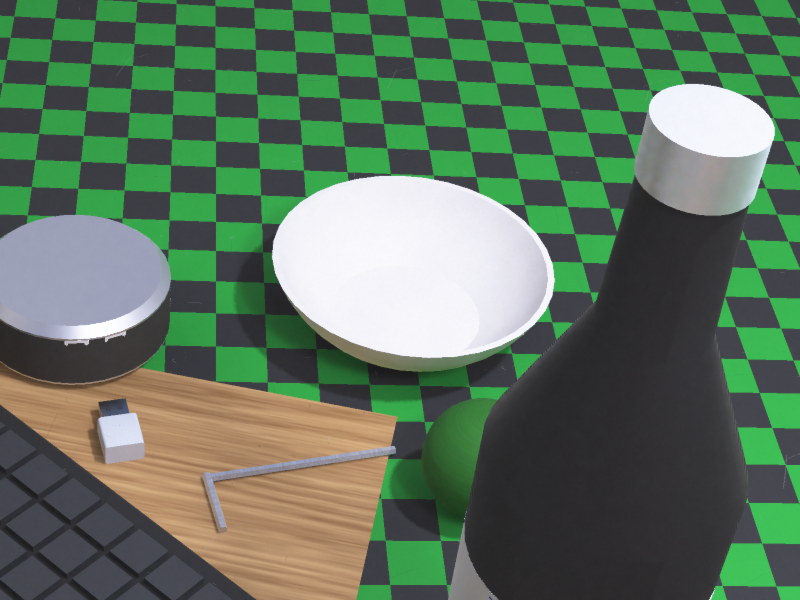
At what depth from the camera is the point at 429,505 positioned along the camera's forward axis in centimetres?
68.7

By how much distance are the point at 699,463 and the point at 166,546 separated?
0.275 m

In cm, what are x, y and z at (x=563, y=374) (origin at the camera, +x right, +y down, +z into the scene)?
(4.3, 2.0, 42.8)

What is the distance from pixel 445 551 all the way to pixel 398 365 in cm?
9.0

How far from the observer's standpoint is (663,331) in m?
0.406

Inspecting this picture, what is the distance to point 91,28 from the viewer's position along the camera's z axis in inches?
36.91

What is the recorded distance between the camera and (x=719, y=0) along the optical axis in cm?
104.6

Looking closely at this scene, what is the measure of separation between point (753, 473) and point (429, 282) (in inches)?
7.10

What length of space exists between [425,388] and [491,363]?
0.037 meters

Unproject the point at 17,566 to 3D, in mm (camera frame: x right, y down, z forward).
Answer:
(-145, 101, 616)

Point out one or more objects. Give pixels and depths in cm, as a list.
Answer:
- can (81, 299): 70.7 cm
- hex key (280, 468): 68.9 cm

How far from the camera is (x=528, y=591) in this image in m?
0.448

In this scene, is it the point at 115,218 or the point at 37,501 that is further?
the point at 115,218

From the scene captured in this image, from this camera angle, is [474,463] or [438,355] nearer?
[474,463]

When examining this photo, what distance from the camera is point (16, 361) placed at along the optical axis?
27.88 inches

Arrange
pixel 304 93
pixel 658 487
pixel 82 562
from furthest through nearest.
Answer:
pixel 304 93, pixel 82 562, pixel 658 487

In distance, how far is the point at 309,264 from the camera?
773mm

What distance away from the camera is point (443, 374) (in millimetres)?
749
